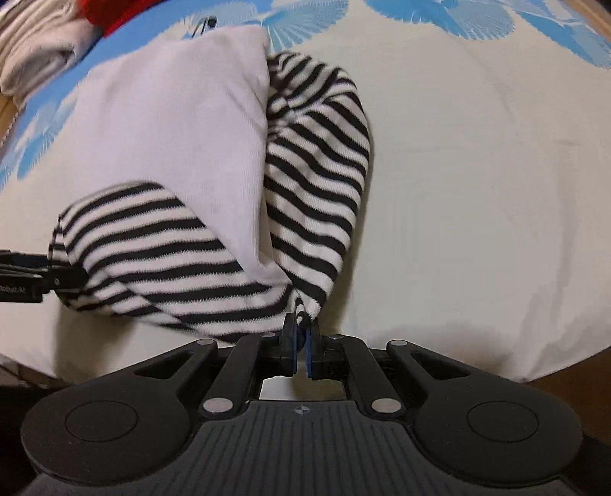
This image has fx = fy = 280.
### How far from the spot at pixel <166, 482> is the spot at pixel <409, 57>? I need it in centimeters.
36.4 cm

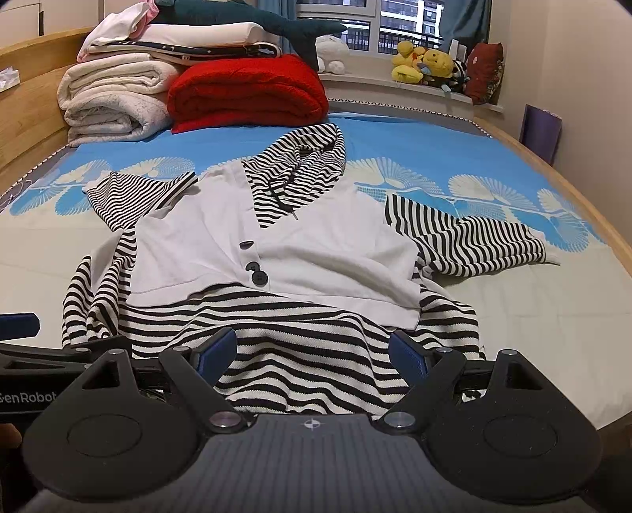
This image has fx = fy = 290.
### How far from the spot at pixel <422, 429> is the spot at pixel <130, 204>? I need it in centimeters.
65.9 cm

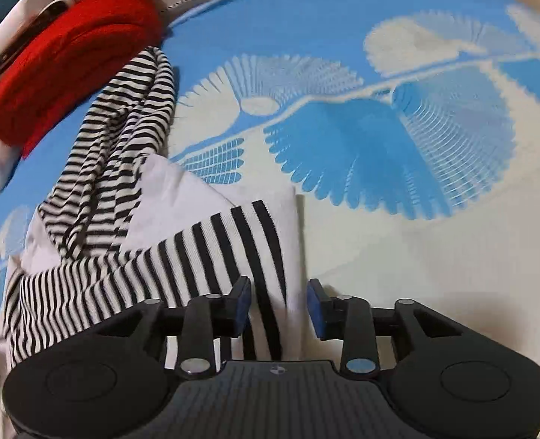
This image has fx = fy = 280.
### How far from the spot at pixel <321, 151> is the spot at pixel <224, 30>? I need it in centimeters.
41.7 cm

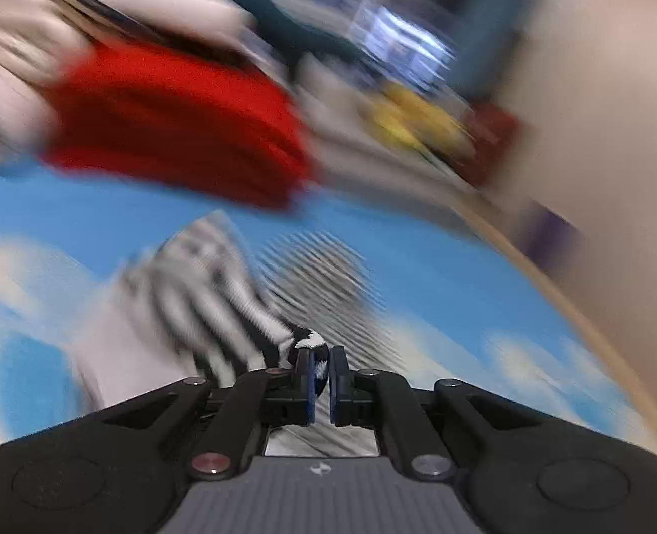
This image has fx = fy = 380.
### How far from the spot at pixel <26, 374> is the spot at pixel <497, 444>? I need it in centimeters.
39.8 cm

